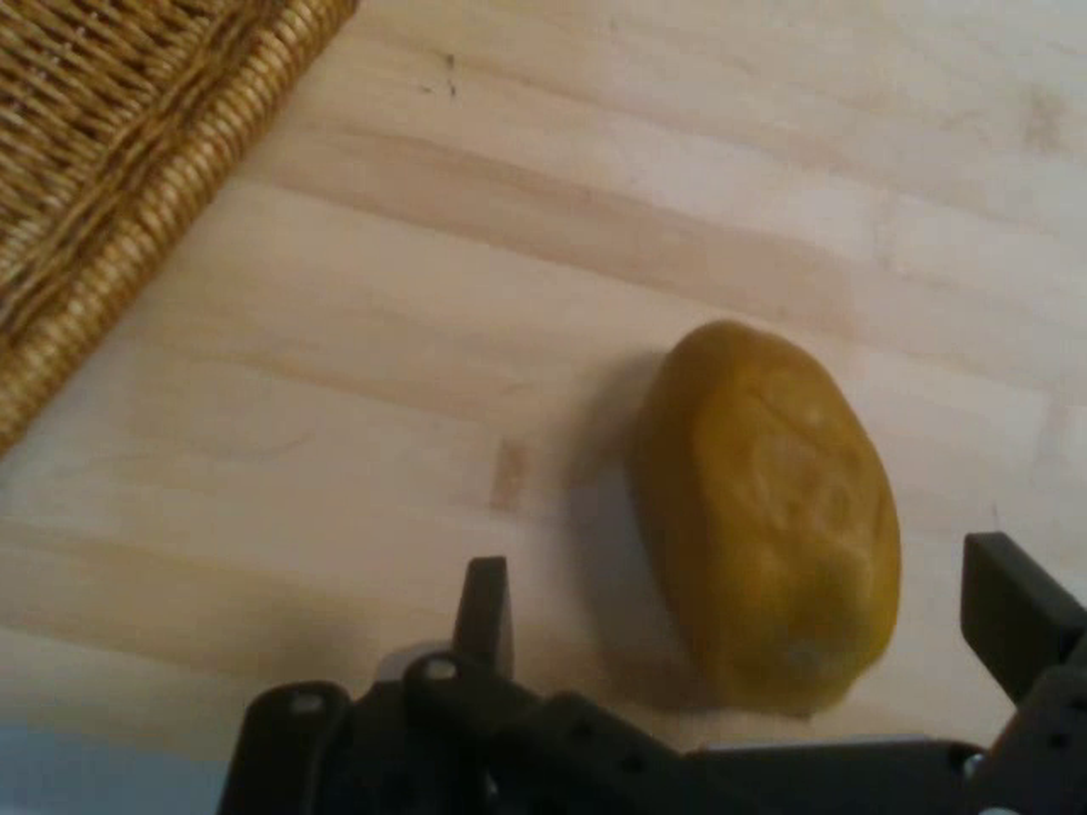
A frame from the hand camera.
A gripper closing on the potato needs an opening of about 0.056 m.
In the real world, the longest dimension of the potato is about 0.091 m.
